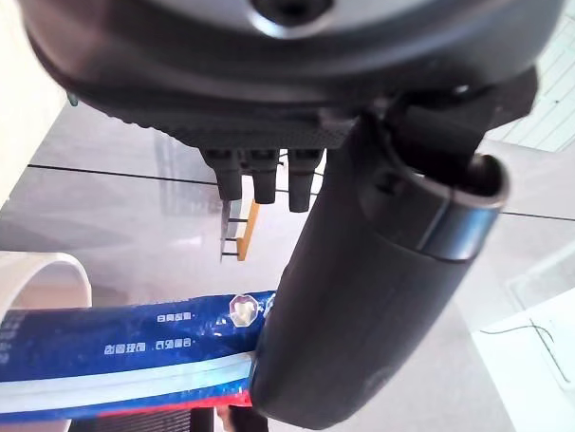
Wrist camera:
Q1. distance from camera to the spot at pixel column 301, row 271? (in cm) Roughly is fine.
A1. 7 centimeters

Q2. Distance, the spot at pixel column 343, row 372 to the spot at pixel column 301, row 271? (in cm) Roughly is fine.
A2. 3 centimeters

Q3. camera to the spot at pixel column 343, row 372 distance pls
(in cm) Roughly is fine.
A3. 8 centimeters

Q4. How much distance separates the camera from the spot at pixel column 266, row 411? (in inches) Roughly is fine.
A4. 4 inches

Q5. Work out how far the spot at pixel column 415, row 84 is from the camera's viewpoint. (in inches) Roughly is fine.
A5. 2 inches

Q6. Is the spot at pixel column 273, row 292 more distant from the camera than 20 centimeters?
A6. no

